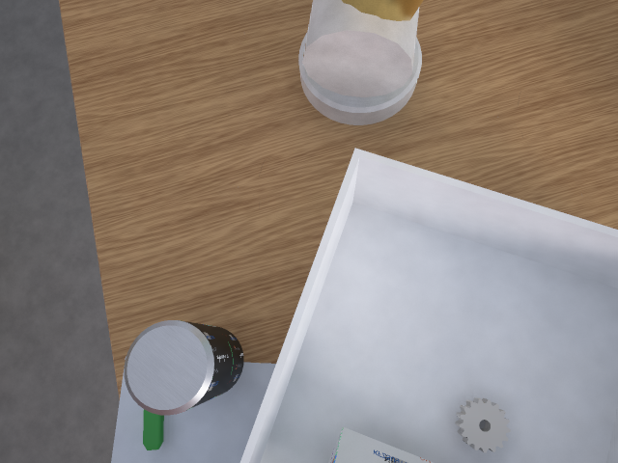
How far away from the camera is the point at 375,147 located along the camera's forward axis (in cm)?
48.7

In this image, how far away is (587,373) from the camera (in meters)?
0.417

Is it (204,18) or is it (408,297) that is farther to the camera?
(204,18)

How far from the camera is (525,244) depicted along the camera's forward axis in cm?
40.9

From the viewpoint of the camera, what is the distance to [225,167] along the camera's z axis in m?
0.490

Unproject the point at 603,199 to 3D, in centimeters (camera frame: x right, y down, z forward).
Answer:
(30.2, -3.3, 46.1)

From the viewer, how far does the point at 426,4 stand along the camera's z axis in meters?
0.528

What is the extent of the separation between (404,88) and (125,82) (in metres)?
0.317

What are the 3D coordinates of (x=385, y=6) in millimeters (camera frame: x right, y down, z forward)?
(60, -176, 352)

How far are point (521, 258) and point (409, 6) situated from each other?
25.9 cm

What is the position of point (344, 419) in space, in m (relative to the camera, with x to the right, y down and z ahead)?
(0.033, 0.174, 0.418)

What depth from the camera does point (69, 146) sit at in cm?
147.2

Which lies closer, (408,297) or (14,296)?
(408,297)

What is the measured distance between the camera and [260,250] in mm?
465

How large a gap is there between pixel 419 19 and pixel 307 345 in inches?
15.33

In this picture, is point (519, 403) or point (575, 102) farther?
point (575, 102)

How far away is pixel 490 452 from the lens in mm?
405

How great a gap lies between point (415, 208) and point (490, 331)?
138 mm

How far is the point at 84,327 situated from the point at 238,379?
1085 mm

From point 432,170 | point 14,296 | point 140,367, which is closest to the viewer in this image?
point 140,367

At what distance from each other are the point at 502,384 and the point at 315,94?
33.8 cm

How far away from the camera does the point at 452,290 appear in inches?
17.39

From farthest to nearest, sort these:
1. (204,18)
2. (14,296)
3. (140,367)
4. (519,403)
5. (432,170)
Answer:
(14,296) > (204,18) > (432,170) > (519,403) > (140,367)
